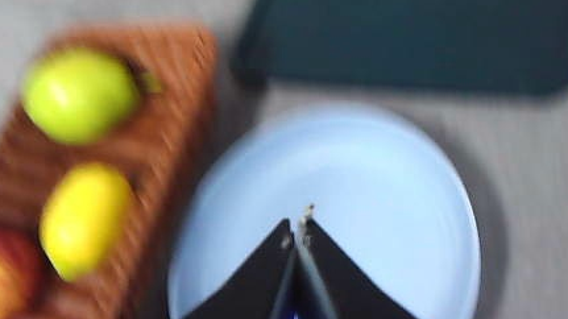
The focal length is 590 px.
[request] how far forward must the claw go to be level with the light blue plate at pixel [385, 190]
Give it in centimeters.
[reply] 23.0 cm
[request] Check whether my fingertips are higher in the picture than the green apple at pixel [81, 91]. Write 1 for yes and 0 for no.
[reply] 0
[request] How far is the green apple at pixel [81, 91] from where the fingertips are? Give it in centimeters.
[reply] 37.2 cm
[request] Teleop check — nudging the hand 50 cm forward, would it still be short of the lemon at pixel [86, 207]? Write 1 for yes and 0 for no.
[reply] 0
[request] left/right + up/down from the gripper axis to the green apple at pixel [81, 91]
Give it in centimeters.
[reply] 16.5 cm to the left, then 7.2 cm down
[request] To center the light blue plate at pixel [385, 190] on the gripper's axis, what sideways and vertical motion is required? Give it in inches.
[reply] 2.2 in to the right, then 4.2 in down
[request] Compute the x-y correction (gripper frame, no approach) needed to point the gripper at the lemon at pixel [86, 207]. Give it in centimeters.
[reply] 14.5 cm to the left, then 13.2 cm down
